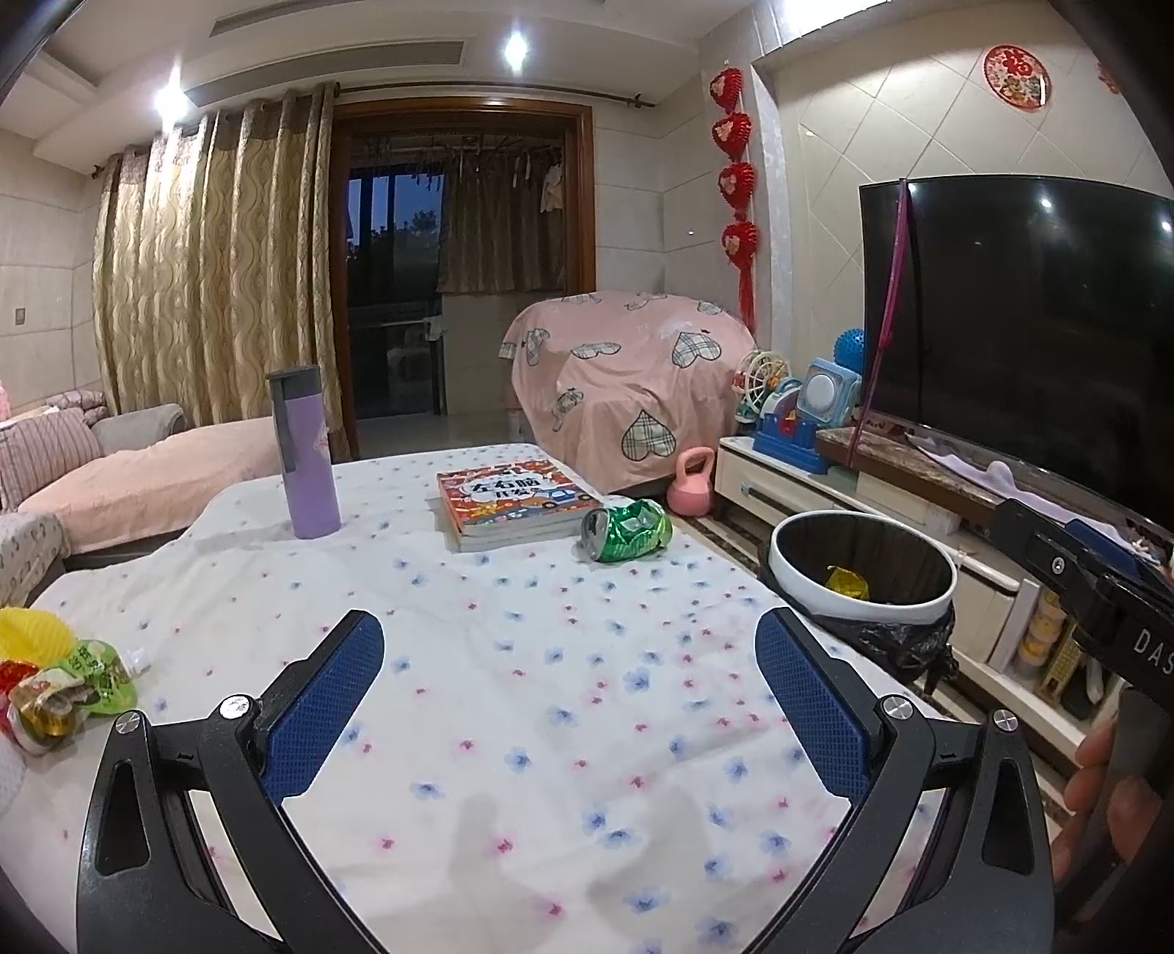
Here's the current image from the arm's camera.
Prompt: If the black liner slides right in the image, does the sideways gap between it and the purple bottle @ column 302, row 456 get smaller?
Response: No.

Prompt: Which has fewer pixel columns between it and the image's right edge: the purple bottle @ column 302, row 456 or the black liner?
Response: The black liner.

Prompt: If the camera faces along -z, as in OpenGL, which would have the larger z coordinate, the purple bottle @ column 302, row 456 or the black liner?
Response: The black liner.

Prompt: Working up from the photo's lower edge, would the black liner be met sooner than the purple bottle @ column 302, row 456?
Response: Yes.

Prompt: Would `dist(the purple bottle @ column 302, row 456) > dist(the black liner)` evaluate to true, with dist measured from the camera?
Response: Yes.

